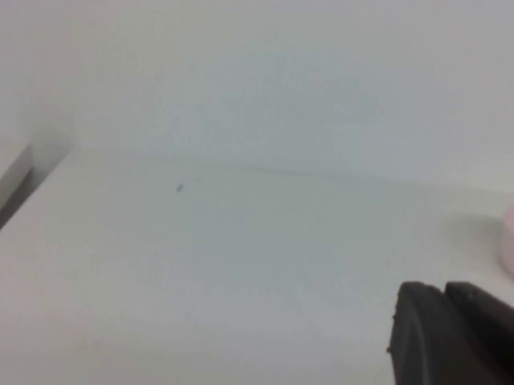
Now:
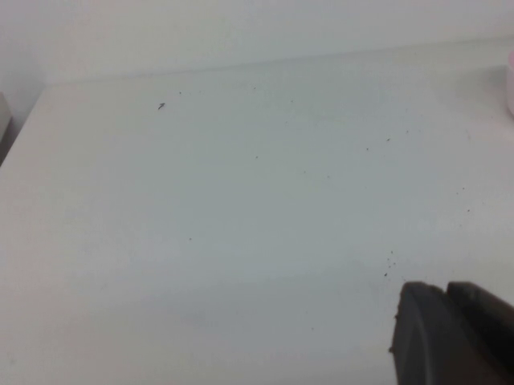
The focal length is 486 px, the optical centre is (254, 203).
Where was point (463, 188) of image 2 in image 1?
hidden
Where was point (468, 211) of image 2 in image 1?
hidden
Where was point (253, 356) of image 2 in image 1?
out of view
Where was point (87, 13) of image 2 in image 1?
[132, 93]
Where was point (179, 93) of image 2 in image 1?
[198, 180]
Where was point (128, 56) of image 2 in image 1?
[158, 137]
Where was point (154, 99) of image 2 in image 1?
[174, 180]
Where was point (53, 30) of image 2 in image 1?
[96, 101]
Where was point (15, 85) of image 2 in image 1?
[46, 140]
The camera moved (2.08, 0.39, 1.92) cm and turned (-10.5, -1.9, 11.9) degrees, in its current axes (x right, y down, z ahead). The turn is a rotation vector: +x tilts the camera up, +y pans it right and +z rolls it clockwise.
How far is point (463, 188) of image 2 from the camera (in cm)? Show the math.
Match in image 1: hidden, so can't triangulate
Estimated depth: about 38.8 cm
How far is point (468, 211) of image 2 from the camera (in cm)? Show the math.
Match in image 1: hidden, so can't triangulate
Estimated depth: about 36.6 cm
